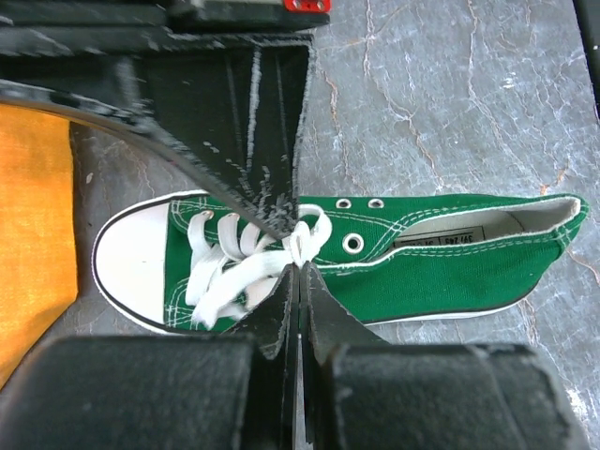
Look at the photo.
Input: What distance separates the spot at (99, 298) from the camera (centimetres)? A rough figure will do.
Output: approximately 25cm
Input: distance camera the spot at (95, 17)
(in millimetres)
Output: approximately 82mm
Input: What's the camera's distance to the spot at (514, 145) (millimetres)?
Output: approximately 233mm
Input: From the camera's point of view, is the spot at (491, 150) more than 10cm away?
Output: yes
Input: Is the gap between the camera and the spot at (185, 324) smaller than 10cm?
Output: no
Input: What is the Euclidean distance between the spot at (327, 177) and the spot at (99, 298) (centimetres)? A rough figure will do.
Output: approximately 18cm
